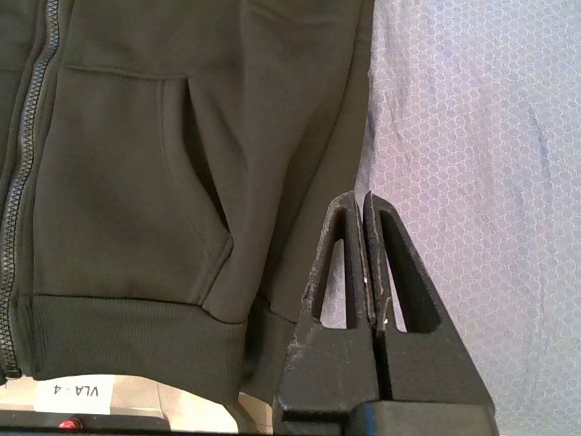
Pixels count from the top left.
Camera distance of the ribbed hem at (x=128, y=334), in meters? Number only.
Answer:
0.272
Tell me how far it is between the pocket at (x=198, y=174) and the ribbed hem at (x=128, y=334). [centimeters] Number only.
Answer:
11.4
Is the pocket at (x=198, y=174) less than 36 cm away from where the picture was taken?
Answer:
Yes
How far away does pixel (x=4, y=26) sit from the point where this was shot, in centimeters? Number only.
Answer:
31.3
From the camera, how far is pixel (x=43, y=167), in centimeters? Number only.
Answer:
28.9
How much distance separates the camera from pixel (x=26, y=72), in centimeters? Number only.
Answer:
30.4
